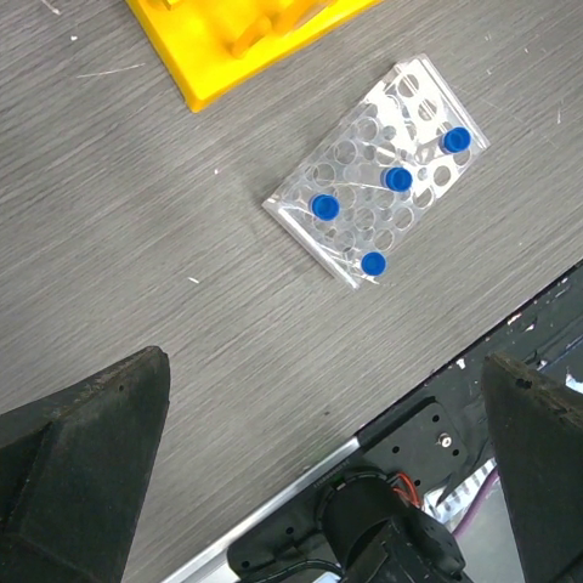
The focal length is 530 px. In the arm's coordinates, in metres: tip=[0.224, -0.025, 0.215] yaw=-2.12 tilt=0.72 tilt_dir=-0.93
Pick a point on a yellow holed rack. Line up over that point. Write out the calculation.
Yellow holed rack: pixel (220, 39)
Going straight down, the gripper lands at: (229, 258)
Error right in the picture ≈ -0.002 m
Error up in the picture ≈ 0.126 m
Picture right, in the arm's axes = (cos(yaw), sin(yaw)) = (cos(-2.12), sin(-2.12)) = (-0.522, -0.853)
Picture up, in the arm's axes = (-sin(yaw), cos(yaw)) = (0.853, -0.522)
Move = error right × picture right + error up × picture up = -0.002 × (-0.522, -0.853) + 0.126 × (0.853, -0.522) = (0.109, -0.064) m
Goal = tip + move = (0.224, -0.025) + (0.109, -0.064) = (0.333, -0.089) m
Length of the move = √(0.109² + (-0.064)²) = 0.126 m
Lined up to begin with (within 0.02 m)? 0.126 ≥ 0.02, so no
